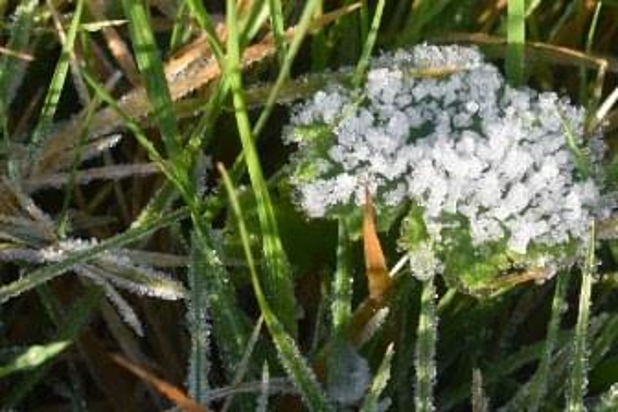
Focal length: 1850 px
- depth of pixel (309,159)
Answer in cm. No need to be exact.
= 21
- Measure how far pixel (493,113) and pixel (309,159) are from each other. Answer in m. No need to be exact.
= 0.02
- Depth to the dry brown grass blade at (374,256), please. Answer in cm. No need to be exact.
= 21
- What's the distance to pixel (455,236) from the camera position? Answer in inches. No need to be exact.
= 8
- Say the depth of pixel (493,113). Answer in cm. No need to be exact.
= 22
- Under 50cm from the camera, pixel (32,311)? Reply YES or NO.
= YES.
